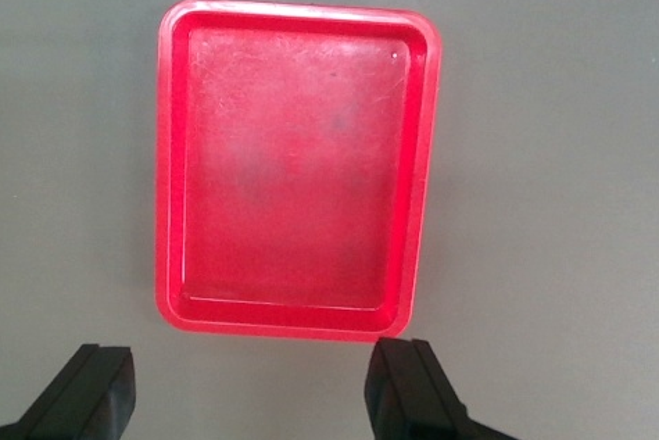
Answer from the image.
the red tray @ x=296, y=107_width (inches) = 10.2
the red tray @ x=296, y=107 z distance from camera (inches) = 21.1
